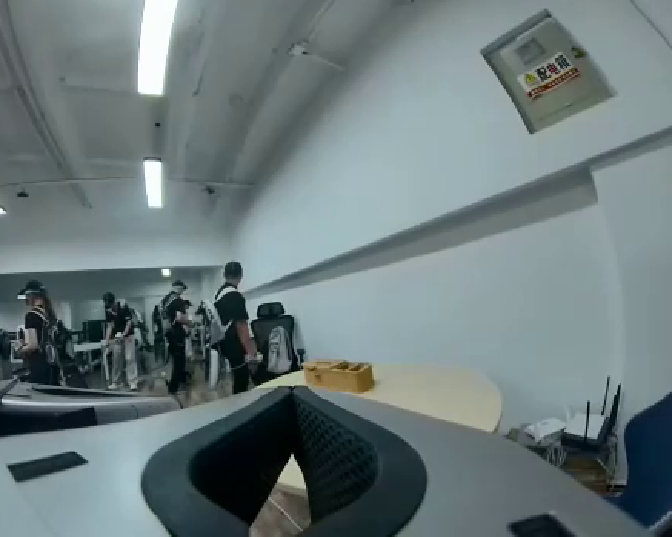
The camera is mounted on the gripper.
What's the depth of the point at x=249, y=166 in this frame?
9.0 ft
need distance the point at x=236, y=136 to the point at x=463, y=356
10.1 ft
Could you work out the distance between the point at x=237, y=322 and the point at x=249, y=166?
6.7 ft
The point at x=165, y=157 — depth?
7.4 ft
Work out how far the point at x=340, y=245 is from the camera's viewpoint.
6.0 ft
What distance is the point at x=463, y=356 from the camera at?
4.2 ft
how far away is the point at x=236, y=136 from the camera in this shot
7.9 ft
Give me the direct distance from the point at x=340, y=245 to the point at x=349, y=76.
4.6 ft
